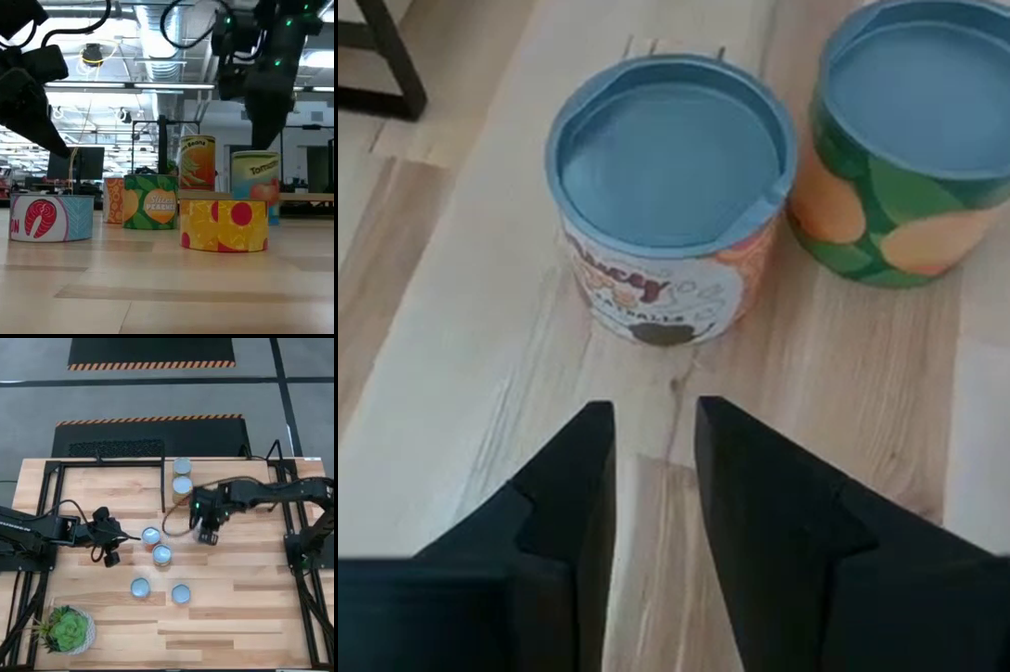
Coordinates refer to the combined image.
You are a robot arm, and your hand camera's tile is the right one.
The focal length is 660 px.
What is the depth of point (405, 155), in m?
0.25
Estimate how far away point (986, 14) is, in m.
0.18
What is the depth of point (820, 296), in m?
0.21
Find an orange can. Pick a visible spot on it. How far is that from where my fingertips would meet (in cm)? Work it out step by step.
Where the fingertips would meet: pixel (653, 429), depth ~ 11.0 cm
Orange can: pixel (669, 183), depth ~ 17.5 cm
Forward = object depth - fingertip depth = 17.5 - 11.0 = 6.5 cm
Right of the fingertips ~ 1.1 cm
Down from the fingertips ~ -5.4 cm
Distance = sqrt(forward**2 + right**2 + down**2) = sqrt(6.5**2 + 1.1**2 + (-5.4)**2) = 8.5 cm
